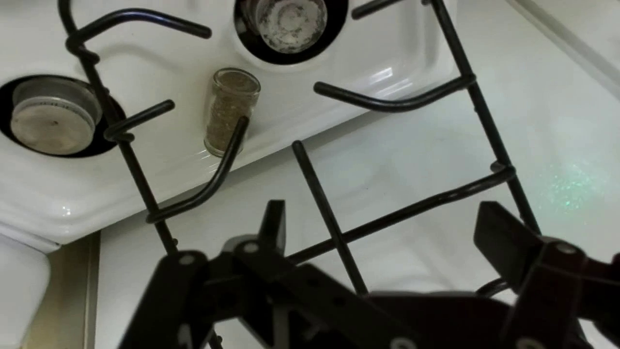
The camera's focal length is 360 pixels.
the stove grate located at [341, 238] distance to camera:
22 cm
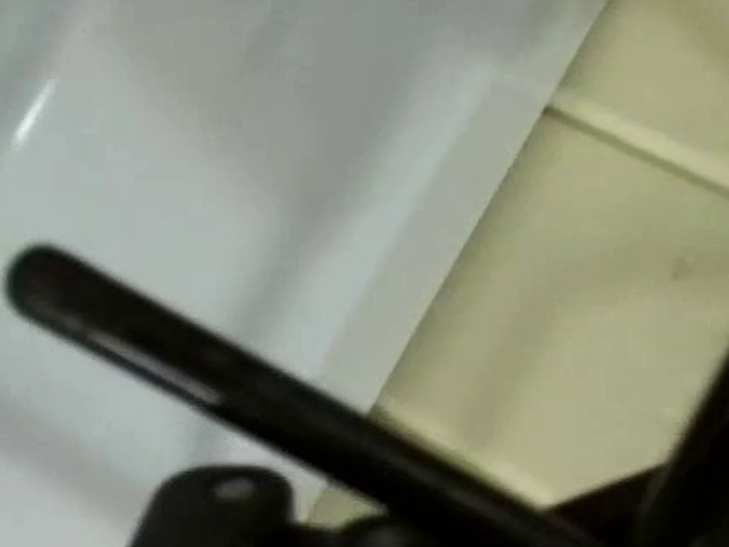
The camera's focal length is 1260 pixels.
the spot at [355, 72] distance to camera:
26 cm
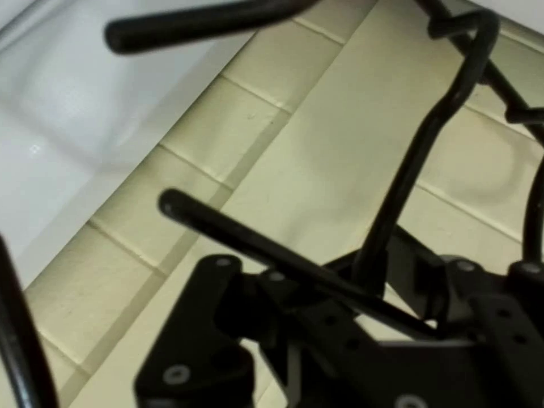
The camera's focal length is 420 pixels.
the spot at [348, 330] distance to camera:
9 cm
